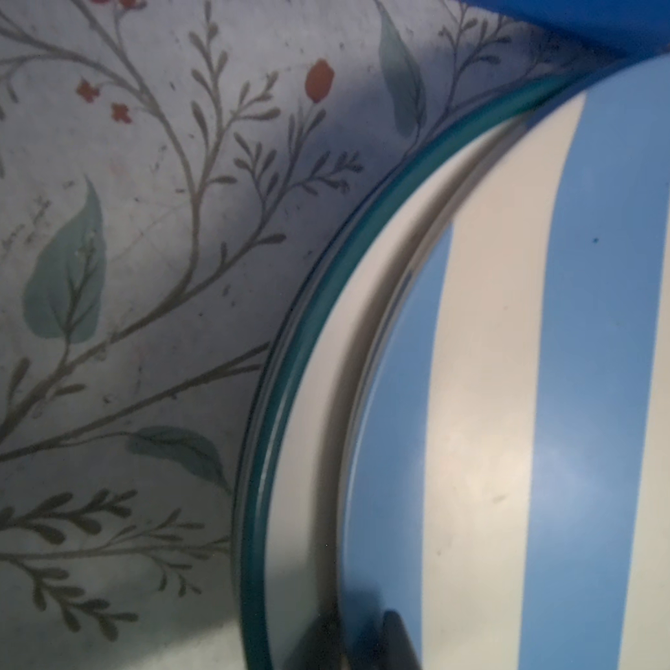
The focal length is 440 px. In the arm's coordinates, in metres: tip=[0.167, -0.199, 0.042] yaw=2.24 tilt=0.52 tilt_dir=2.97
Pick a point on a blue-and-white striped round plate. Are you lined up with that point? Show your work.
Blue-and-white striped round plate: at (639, 435)
Going straight down, the gripper lands at: (354, 641)
Gap right in the image ≈ 0.076 m
Gap up in the image ≈ 0.037 m
Image right, in the arm's axes = (cos(yaw), sin(yaw)) = (cos(2.24), sin(2.24)) = (-0.620, 0.784)
Image up, in the arm's axes = (-sin(yaw), cos(yaw)) = (-0.784, -0.620)
Move = gap right × image right + gap up × image up = 0.076 × (-0.620, 0.784) + 0.037 × (-0.784, -0.620) = (-0.076, 0.037) m
Goal = tip + move = (0.167, -0.199) + (-0.076, 0.037) = (0.091, -0.162) m
Distance to move = √((-0.076)² + 0.037²) = 0.085 m
Lined up (within 0.02 m)? 0.085 ≥ 0.02, so no
